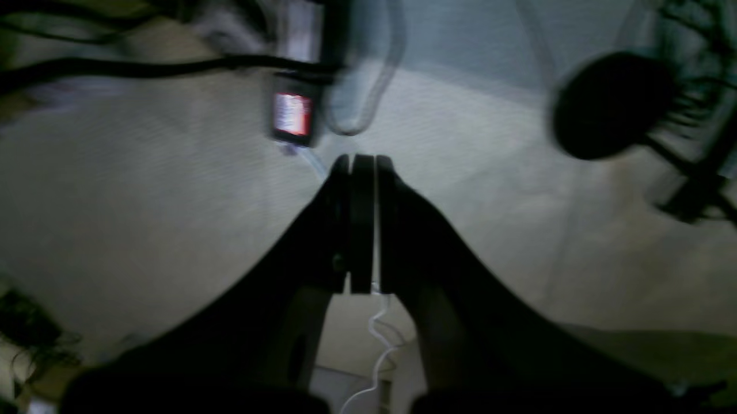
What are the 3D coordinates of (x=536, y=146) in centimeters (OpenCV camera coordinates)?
(16.2, -5.9, 30.7)

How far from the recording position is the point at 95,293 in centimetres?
47.1

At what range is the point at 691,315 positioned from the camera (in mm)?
412

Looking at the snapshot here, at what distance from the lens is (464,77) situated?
280 millimetres

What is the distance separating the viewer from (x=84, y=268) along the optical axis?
0.442m

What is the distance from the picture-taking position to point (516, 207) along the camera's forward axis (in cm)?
34.4

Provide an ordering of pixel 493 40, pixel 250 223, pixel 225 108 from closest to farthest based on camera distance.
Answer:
pixel 493 40 → pixel 225 108 → pixel 250 223

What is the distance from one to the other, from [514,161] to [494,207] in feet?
0.180

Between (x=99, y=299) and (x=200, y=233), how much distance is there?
24.6 cm

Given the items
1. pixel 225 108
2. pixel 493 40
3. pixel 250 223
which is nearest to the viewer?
pixel 493 40

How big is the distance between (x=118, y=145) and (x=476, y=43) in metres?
0.374

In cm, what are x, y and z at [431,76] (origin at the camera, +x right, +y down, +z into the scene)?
(5.5, -11.7, 28.1)

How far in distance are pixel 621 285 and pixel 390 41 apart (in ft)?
1.320

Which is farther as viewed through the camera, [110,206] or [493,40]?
[110,206]

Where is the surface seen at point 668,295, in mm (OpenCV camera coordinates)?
(381, 113, 397)

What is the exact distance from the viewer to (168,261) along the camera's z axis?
424 mm

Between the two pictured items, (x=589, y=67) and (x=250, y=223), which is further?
(x=250, y=223)

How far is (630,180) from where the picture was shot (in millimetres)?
318

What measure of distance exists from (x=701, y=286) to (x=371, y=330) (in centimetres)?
41.6

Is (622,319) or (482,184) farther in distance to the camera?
(622,319)

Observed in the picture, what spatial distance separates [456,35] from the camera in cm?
26.3

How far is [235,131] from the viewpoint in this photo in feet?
1.051
